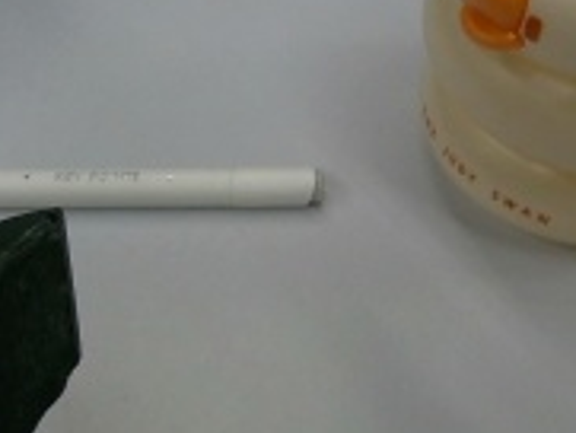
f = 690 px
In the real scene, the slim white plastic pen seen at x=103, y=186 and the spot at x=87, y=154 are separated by 27 millimetres, point to point.
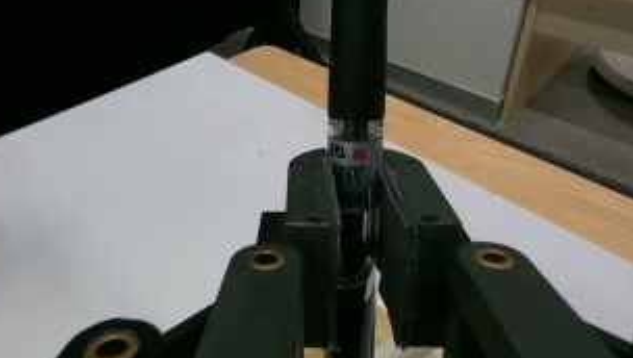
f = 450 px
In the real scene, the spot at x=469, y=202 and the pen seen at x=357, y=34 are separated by 309 millimetres, point to point.
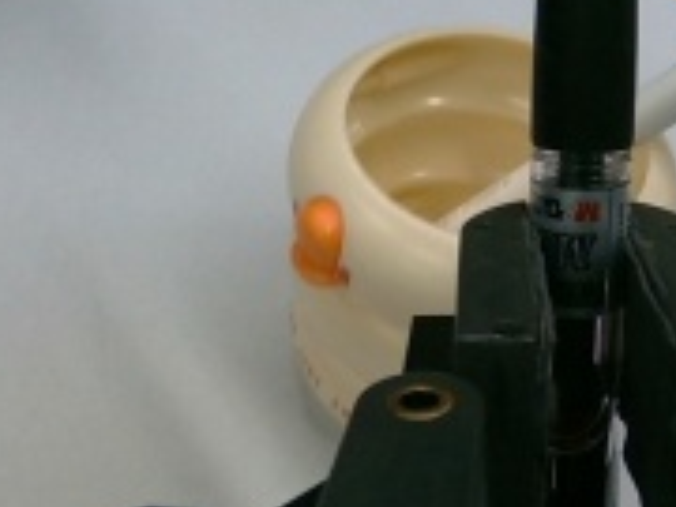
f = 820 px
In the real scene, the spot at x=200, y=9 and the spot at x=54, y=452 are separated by 216 millimetres, point to point.
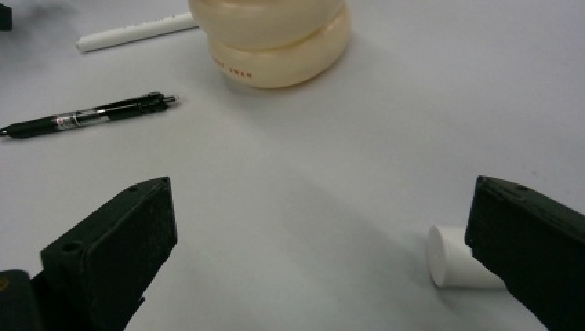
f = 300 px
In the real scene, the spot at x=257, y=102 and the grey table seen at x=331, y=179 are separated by 80 millimetres, point to point.
